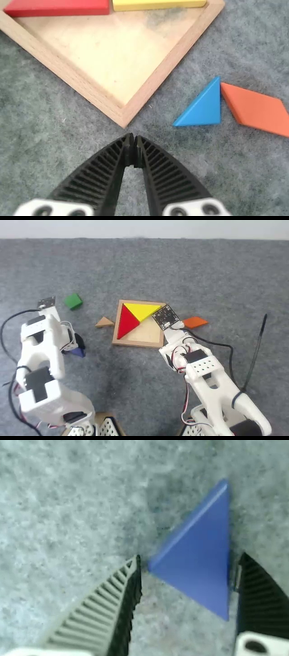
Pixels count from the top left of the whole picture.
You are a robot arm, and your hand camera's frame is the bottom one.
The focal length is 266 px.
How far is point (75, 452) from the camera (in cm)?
10.5
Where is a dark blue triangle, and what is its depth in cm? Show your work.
Pixel: (200, 554)
Edge pixels: (160, 548), (231, 549)
Span in pixels = √((231 − 160)² + (549 − 548)²) = 71 px
Actual span ≈ 3.0 cm
Depth = focal length × actual span ÷ span in pixels = 266 × 3.0 ÷ 71 = 11.2 cm
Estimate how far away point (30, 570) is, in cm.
12.8
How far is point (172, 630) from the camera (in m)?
0.142
